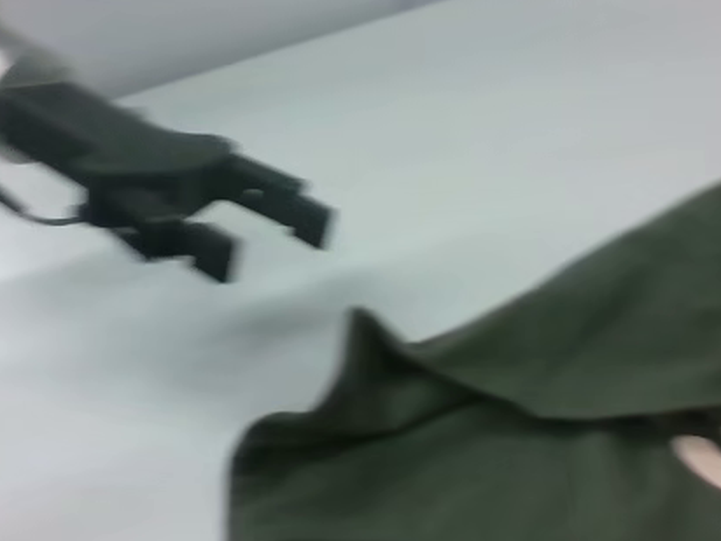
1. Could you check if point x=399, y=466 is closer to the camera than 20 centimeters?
nope
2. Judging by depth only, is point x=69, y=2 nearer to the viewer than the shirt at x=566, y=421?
nope
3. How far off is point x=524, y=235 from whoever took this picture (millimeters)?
561 millimeters
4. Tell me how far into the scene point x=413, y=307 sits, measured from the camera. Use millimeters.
523 millimeters
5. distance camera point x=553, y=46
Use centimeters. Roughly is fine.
76 centimeters
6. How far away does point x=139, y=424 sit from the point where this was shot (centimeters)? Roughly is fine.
48 centimeters
